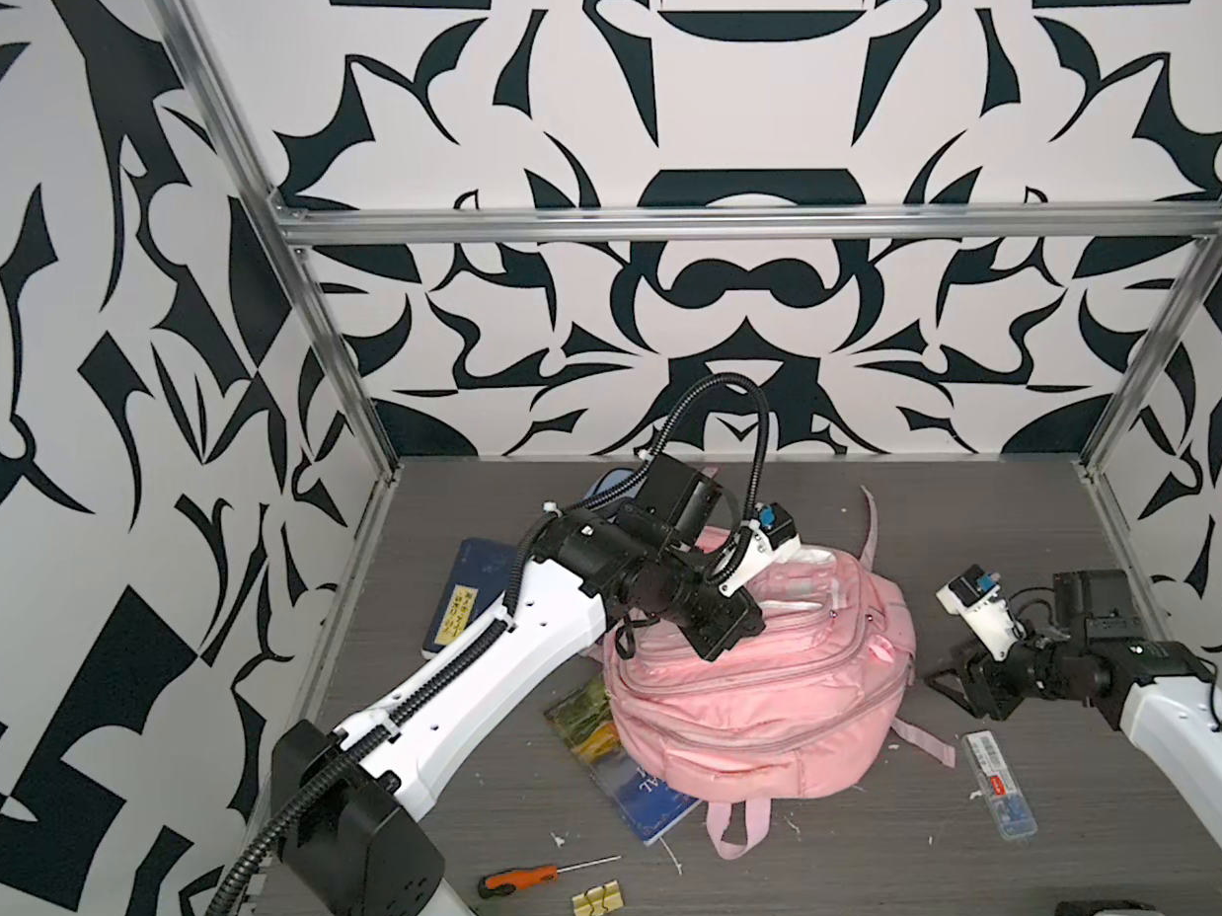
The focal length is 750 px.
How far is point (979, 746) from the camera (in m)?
0.910
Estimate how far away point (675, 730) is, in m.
0.745
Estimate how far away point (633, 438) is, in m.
1.268
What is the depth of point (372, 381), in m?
1.164
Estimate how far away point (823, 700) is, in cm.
75.3
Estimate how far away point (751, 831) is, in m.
0.744
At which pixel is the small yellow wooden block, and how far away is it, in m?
(589, 904), 0.788 m
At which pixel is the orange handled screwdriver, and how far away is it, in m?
(495, 884), 0.798 m
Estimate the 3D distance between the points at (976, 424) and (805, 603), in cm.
60.7
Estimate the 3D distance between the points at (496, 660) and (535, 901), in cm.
46.1
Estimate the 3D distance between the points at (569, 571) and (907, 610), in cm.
57.4
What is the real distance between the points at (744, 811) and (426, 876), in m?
0.349
